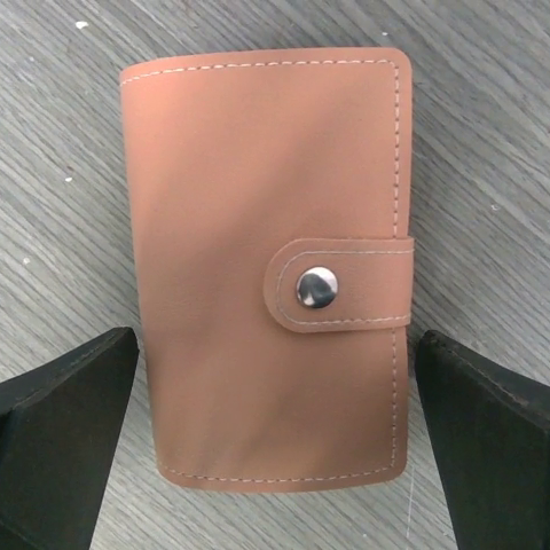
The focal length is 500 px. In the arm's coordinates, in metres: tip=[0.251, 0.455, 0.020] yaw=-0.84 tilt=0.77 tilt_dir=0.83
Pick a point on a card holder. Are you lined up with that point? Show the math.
Card holder: pixel (268, 132)
Going straight down, the gripper lands at: (271, 341)
Error right in the image ~ 0.003 m
Error up in the image ~ 0.055 m
Image right, in the arm's axes = (cos(yaw), sin(yaw)) = (cos(-0.84), sin(-0.84)) = (0.667, -0.745)
Image up, in the arm's axes = (-sin(yaw), cos(yaw)) = (0.745, 0.667)
Move = error right * image right + error up * image up = 0.003 * (0.667, -0.745) + 0.055 * (0.745, 0.667) = (0.043, 0.034) m
Target = tip + move = (0.251, 0.455) + (0.043, 0.034) = (0.294, 0.489) m
Distance to move = sqrt(0.043**2 + 0.034**2) = 0.055 m
Lined up (within 0.02 m)? 0.055 >= 0.02, so no
